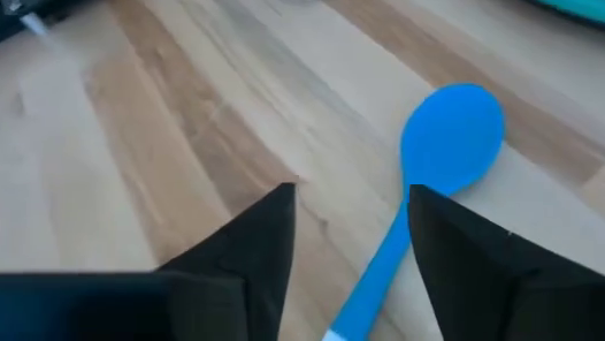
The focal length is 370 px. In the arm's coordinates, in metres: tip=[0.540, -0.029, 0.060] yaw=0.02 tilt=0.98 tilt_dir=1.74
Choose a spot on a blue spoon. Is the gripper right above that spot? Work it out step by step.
Blue spoon: pixel (452, 141)
Where the gripper would land: (373, 258)
Offset right in the image ~ 0.042 m
Offset up in the image ~ 0.052 m
Image right, in the arm's axes = (cos(yaw), sin(yaw)) = (cos(0.02), sin(0.02)) = (1.000, 0.020)
Image up, in the arm's axes = (-sin(yaw), cos(yaw)) = (-0.020, 1.000)
Move = offset right * image right + offset up * image up = 0.042 * (1.000, 0.020) + 0.052 * (-0.020, 1.000) = (0.041, 0.053) m
New position = tip + move = (0.540, -0.029) + (0.041, 0.053) = (0.581, 0.024) m
Distance to move = sqrt(0.041**2 + 0.053**2) = 0.067 m
Lined up (within 0.02 m)? 0.067 >= 0.02, so no
